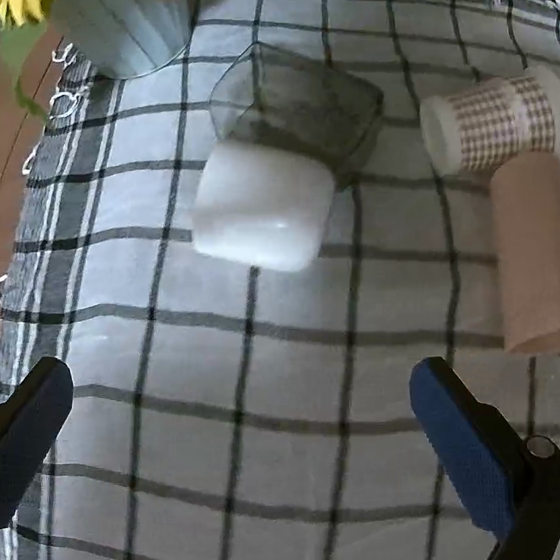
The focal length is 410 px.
The breadth of the white cup located at (262, 206) is about 0.065m.
